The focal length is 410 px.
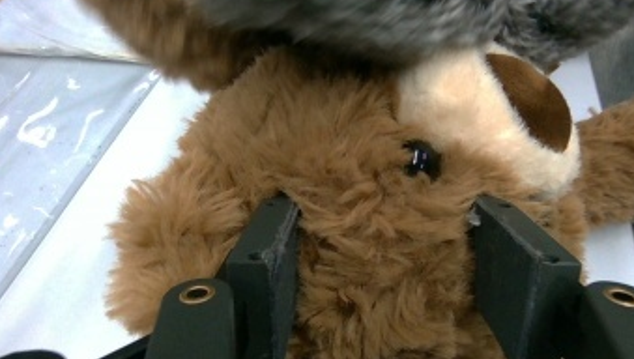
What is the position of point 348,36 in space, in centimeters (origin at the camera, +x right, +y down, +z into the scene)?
(0.8, -3.3, 9.6)

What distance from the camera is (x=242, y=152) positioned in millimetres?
99

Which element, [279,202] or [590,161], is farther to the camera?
[590,161]

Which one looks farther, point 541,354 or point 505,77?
point 505,77

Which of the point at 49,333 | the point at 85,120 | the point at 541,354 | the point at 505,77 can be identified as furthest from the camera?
the point at 85,120

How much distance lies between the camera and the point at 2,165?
0.896ft

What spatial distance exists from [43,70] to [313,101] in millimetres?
316

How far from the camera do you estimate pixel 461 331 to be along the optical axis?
0.088 m

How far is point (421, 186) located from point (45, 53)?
0.356m

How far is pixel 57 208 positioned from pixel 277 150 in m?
0.205

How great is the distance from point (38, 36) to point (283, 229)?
1.227ft

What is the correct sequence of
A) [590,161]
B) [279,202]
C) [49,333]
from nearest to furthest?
[279,202] < [590,161] < [49,333]

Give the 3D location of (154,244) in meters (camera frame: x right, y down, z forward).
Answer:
(-0.035, 0.014, 0.091)

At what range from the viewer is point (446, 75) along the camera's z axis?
4.07 inches

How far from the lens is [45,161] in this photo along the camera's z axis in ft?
0.882

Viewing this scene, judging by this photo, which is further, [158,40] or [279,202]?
[158,40]

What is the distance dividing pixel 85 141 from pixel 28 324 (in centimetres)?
11.9

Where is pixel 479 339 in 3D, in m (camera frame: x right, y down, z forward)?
(0.037, 0.036, 0.088)

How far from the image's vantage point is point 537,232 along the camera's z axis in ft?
0.238

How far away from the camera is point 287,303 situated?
0.262 feet

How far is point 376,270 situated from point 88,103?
0.280m

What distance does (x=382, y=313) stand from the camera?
0.085m

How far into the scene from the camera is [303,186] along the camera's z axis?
94 mm
